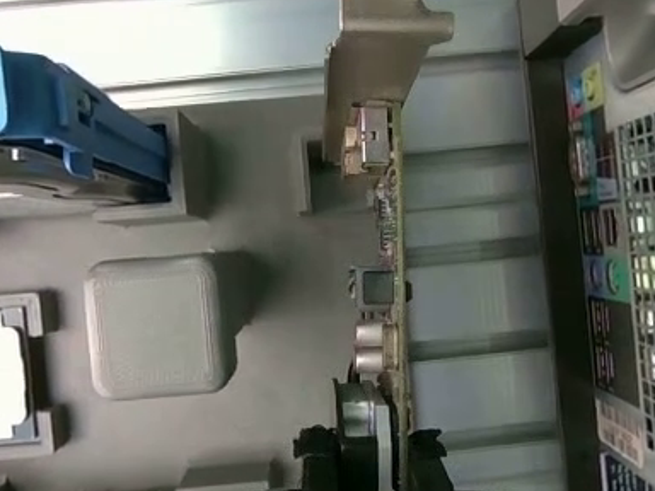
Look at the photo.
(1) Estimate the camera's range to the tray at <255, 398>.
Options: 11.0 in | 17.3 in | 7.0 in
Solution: 11.0 in
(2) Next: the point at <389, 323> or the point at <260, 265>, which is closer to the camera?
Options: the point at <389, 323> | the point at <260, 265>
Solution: the point at <389, 323>
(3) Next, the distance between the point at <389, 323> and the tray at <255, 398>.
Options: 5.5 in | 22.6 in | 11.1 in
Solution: 5.5 in
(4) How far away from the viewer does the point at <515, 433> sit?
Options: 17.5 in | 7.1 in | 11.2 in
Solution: 11.2 in
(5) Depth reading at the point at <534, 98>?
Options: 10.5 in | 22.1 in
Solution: 10.5 in
